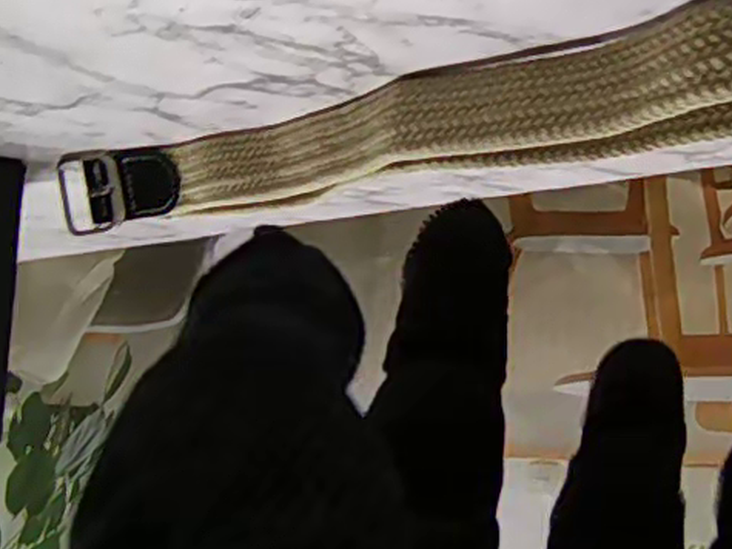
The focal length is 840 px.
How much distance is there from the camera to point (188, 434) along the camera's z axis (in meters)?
0.071

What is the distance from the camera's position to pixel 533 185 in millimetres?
494

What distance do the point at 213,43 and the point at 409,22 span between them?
70 millimetres

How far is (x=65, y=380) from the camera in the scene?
1134mm

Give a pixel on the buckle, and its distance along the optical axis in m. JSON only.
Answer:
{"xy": [108, 188], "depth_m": 0.467}

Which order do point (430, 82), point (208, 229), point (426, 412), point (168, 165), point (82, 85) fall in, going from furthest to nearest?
point (208, 229)
point (168, 165)
point (82, 85)
point (430, 82)
point (426, 412)

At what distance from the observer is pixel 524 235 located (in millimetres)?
710

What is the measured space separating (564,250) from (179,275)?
1.676ft

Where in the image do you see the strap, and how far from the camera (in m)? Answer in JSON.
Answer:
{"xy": [692, 70], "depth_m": 0.227}

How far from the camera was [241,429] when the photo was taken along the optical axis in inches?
2.76

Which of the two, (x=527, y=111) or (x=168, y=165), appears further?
(x=168, y=165)

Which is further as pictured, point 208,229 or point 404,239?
point 404,239

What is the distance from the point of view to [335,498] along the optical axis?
0.066m

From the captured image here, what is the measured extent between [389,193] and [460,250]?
1.326 feet

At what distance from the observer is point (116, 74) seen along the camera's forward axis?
0.343 metres

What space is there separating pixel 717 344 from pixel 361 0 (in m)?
0.455

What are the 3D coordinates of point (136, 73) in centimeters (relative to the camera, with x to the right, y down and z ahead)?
(-8.2, -7.6, 34.1)

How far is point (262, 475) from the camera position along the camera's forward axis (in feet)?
0.219

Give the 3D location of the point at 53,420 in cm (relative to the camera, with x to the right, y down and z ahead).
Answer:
(-35.0, 16.7, 112.1)
